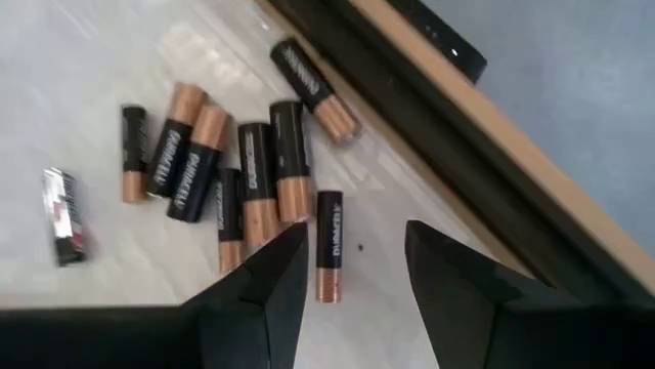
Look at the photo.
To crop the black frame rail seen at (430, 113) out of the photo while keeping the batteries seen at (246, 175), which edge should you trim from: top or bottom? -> top
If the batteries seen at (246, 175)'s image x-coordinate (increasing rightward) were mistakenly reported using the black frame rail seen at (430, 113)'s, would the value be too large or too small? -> too large
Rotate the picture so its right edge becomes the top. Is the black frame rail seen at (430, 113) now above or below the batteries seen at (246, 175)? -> above
